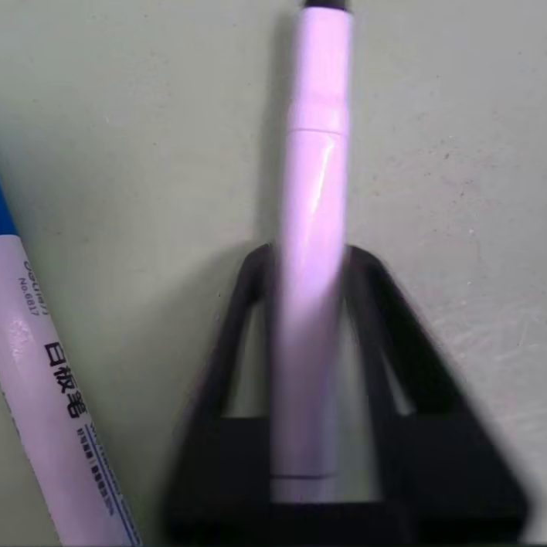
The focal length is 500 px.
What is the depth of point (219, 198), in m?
0.14
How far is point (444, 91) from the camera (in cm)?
13.8
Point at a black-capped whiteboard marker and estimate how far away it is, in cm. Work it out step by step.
Pixel: (313, 232)
Endpoints: (277, 250), (343, 253)
Size in the image = √((343 − 277)² + (253 − 250)²) = 66 px
Real size ≈ 1.6 cm
Distance = focal length × real size / size in the image = 500 × 1.6 / 66 = 12.1 cm
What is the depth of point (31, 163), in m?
0.14
